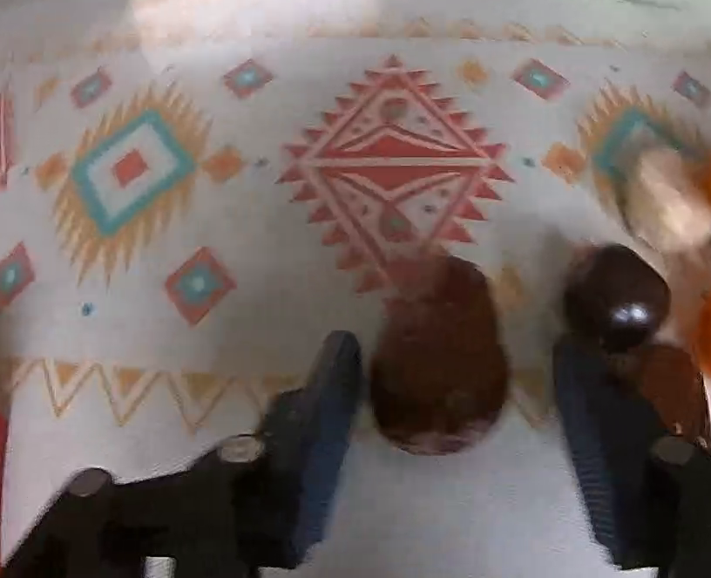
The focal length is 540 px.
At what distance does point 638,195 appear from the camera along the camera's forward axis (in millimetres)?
141

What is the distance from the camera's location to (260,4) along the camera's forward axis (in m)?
0.219

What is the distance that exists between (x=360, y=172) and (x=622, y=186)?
0.286 ft

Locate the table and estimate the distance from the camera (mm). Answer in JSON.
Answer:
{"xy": [199, 73], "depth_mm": 196}

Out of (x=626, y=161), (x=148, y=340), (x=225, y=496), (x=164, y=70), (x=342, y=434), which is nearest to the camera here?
(x=225, y=496)

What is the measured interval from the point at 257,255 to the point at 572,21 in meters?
0.177

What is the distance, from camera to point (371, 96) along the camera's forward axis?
0.184m

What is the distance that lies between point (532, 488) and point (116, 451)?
0.341 ft

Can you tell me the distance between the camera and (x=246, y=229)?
6.21 inches

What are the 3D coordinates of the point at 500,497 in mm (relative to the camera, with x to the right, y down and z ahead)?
(32, 50, 117)

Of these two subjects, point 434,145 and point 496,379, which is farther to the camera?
point 434,145

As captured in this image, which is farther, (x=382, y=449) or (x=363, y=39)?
(x=363, y=39)

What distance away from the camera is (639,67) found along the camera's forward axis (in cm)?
19.0

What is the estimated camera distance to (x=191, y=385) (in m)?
0.135

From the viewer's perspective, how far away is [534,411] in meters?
0.126

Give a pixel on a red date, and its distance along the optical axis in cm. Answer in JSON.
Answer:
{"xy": [439, 370], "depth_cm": 10.6}

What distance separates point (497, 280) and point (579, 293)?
0.027m

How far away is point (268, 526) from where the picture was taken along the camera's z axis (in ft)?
0.238

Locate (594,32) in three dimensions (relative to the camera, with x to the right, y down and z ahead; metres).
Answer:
(0.105, -0.114, 0.203)
